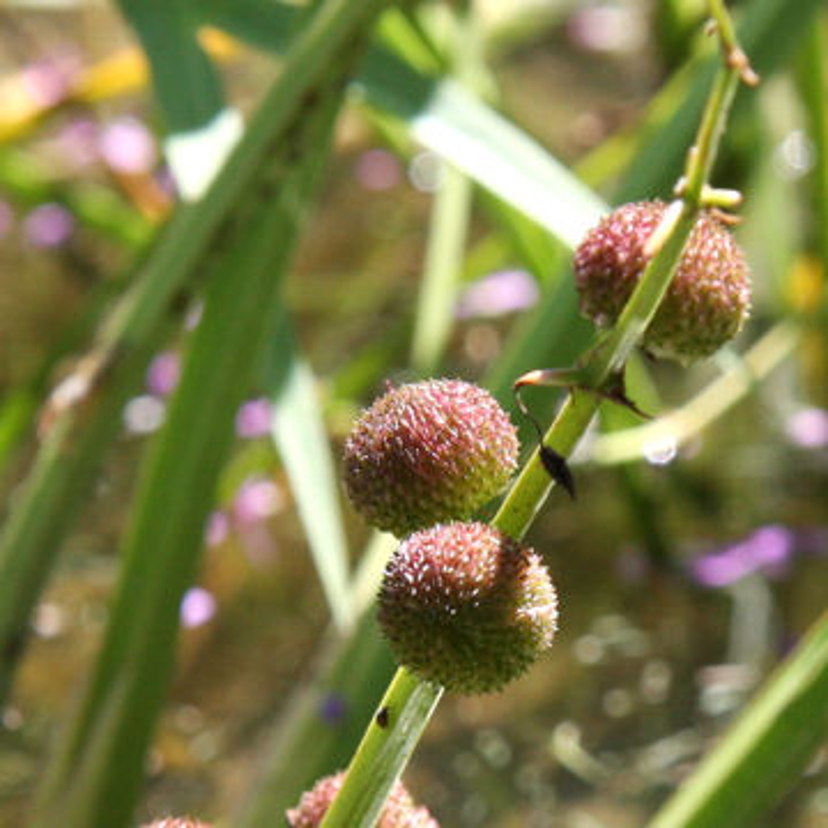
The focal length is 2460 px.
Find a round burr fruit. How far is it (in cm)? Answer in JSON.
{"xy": [468, 606], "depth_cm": 19.2}
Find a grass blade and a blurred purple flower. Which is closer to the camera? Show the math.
Grass blade: pixel (309, 468), depth ≈ 31.1 cm
Blurred purple flower: pixel (748, 557), depth ≈ 37.8 cm
Comparison: 31.1 < 37.8
Closer: grass blade
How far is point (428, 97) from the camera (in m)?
0.31
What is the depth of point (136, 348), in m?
0.29
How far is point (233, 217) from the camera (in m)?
0.28
